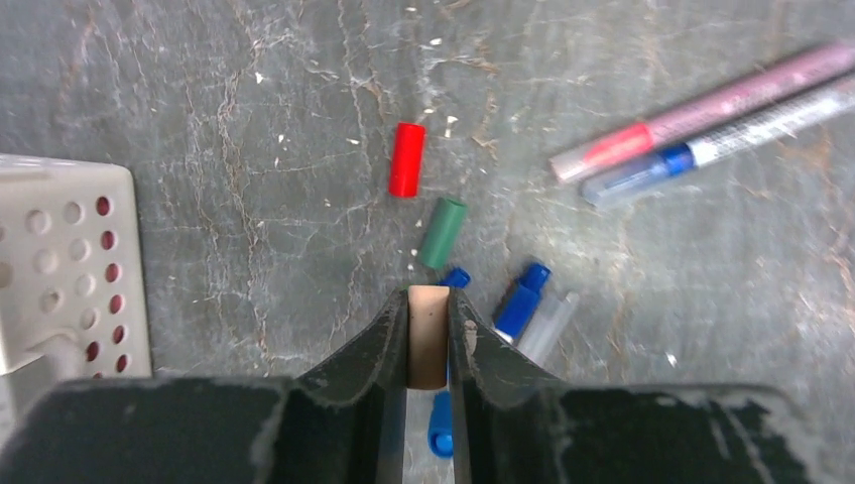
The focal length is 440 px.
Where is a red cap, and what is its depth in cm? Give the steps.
Pixel: (410, 131)
Edge pixels: (402, 197), (411, 124)
Span in the image = √((411 - 402)² + (197 - 124)²) = 74 px
Real span ≈ 3.0 cm
Depth = focal length × real span / span in the image = 440 × 3.0 / 74 = 17.8 cm
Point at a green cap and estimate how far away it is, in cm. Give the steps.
Pixel: (450, 212)
Edge pixels: (430, 266), (454, 200)
Span in the image = √((454 - 430)² + (266 - 200)²) = 70 px
Real span ≈ 3.1 cm
Depth = focal length × real span / span in the image = 440 × 3.1 / 70 = 19.5 cm
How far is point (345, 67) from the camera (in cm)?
18.2
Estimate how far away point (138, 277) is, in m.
0.205
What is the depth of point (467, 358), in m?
0.087
